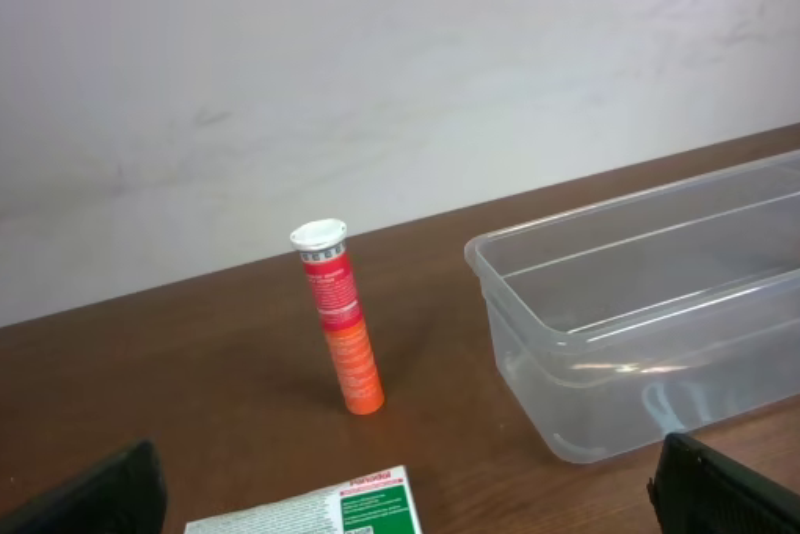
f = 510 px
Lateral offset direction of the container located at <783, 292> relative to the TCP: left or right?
Right
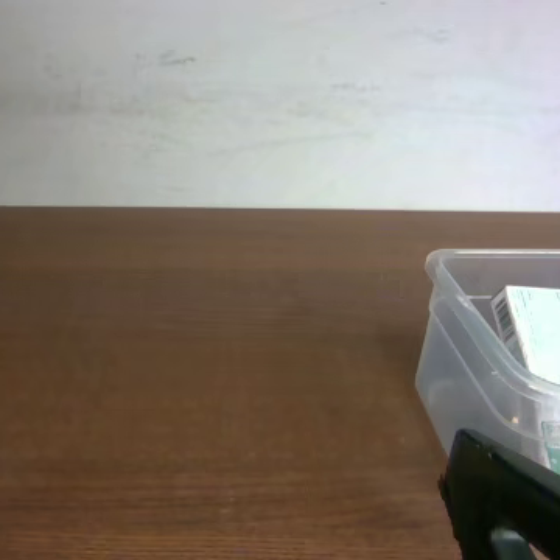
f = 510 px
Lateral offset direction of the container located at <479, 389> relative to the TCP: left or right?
Right
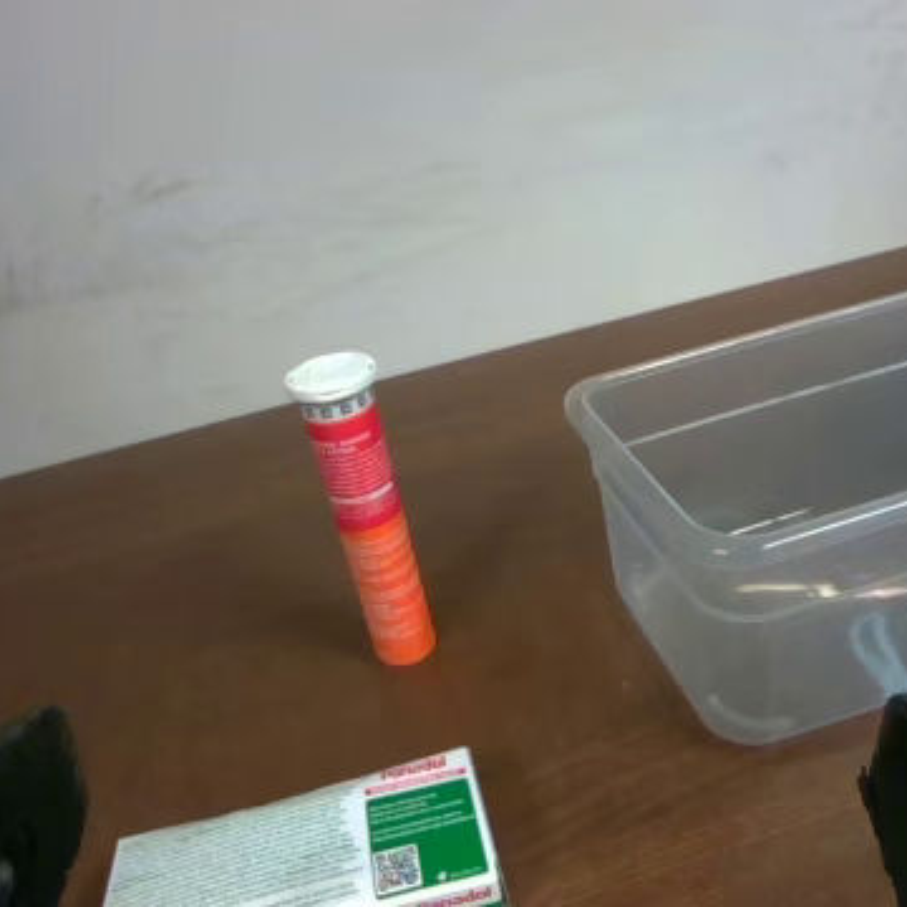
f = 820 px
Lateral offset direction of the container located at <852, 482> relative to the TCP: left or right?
Right
